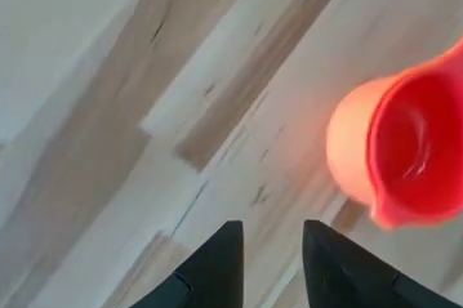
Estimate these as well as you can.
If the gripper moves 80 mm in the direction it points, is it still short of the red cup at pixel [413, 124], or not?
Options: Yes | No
Yes
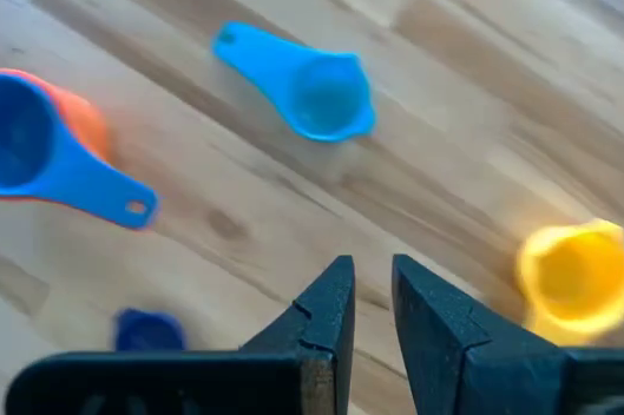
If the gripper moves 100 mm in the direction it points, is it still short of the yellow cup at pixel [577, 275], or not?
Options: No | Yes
Yes
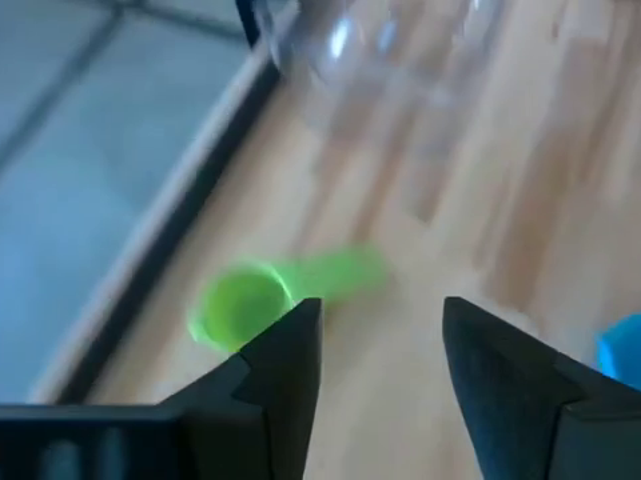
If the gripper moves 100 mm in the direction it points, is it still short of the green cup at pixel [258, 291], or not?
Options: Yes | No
Yes
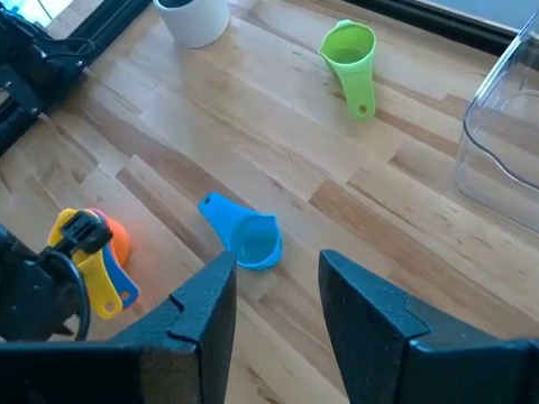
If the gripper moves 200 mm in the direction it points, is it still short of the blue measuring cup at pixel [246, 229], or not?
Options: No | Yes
Yes
